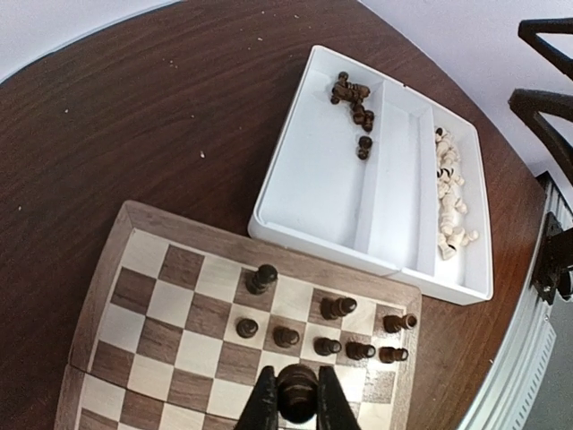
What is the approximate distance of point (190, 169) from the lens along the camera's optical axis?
0.280 meters

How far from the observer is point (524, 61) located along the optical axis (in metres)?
0.417

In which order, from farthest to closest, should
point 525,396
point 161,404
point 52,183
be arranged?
point 525,396
point 52,183
point 161,404

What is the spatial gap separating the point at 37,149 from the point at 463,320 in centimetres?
52.1

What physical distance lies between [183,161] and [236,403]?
8.80 inches

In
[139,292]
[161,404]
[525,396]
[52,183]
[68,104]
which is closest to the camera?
[161,404]

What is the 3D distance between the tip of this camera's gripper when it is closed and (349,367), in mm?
157

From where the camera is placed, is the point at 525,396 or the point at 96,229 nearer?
the point at 96,229

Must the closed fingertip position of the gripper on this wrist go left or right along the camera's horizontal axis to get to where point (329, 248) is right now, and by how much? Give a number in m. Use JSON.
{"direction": "right", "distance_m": 0.028}

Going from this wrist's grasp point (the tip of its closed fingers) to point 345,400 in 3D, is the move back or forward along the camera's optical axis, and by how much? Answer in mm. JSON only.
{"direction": "back", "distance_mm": 25}

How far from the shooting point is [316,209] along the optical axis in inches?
11.80

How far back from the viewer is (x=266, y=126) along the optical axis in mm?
325

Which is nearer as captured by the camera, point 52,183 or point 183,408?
point 183,408

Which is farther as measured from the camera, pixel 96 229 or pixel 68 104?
pixel 68 104

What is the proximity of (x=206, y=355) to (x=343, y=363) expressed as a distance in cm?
11.0

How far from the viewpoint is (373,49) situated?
461mm

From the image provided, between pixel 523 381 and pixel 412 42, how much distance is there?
694 mm

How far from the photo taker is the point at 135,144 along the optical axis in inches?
10.70

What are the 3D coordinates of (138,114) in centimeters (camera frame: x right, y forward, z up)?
(-17.1, 28.5, 12.1)

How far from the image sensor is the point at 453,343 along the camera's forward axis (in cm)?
29.4

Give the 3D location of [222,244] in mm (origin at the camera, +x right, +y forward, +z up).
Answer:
(-59, 239, -16)

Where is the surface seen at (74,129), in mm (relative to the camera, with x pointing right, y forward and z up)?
(-239, 256, 103)

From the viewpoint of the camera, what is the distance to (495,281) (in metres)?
0.348

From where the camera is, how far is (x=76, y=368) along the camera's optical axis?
0.167 metres

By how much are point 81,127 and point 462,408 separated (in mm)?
530

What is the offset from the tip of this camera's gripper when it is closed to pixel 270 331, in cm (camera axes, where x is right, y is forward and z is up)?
(-2.0, 13.1, -2.9)

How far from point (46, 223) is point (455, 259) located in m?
0.443
